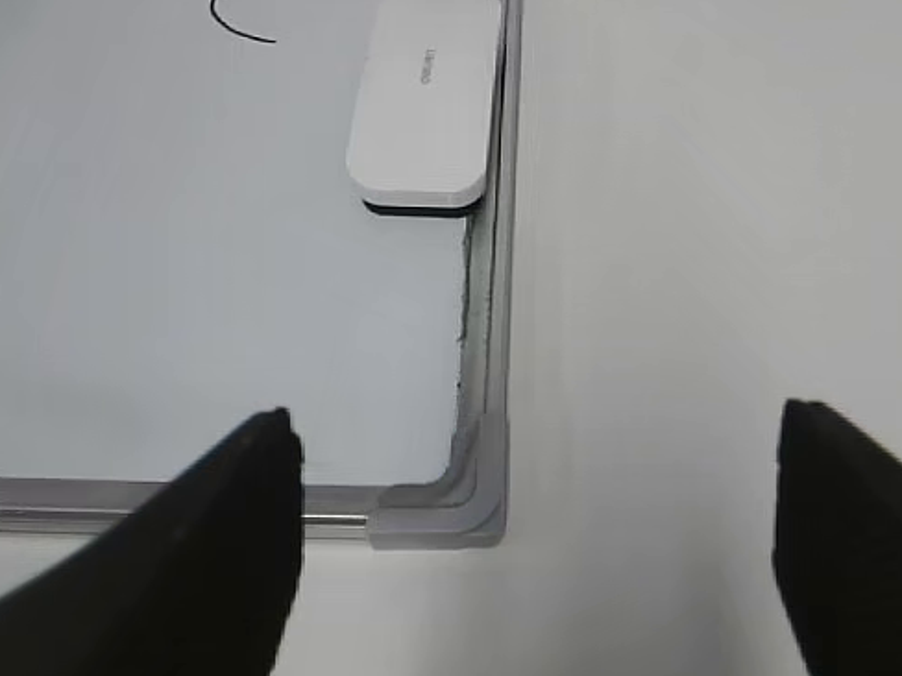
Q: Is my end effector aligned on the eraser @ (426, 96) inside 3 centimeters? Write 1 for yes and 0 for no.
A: 0
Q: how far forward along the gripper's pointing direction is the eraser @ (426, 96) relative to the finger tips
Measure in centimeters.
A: 29.6
